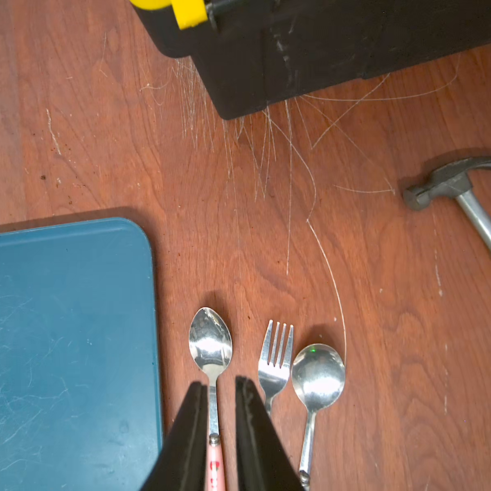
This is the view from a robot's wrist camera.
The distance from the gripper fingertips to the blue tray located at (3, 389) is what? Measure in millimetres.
280 mm
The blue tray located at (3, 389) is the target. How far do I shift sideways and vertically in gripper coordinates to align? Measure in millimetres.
Left: 212 mm and down: 145 mm
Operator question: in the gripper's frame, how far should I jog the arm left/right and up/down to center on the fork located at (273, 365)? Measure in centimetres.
Right: 3.5 cm and down: 8.5 cm
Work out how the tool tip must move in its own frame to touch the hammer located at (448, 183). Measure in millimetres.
Right: 148 mm, up: 38 mm and forward: 121 mm
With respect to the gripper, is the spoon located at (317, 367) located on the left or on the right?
Right
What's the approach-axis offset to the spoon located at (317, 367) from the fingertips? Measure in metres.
0.073 m
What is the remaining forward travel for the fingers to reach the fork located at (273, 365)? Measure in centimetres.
8.7 cm
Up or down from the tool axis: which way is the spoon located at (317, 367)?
Down
